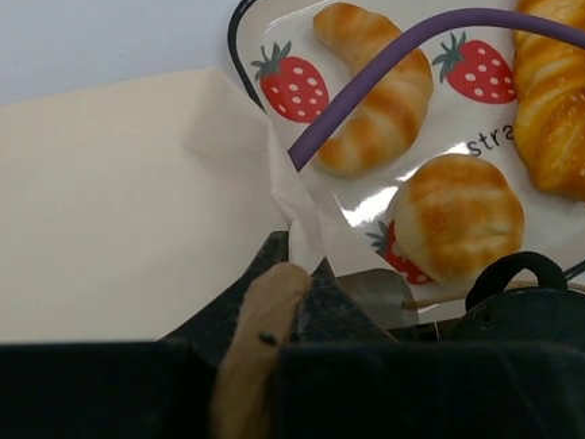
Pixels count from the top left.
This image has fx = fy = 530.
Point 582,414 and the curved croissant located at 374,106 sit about 30.5 centimeters from each other.
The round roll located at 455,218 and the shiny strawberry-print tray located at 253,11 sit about 19.4 centimeters from each other.
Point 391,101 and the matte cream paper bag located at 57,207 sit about 20.7 centimeters from each other.
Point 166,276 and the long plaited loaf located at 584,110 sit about 27.9 centimeters from each other.
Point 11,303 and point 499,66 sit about 34.9 centimeters from each other.
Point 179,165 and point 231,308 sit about 22.8 centimeters from each other.
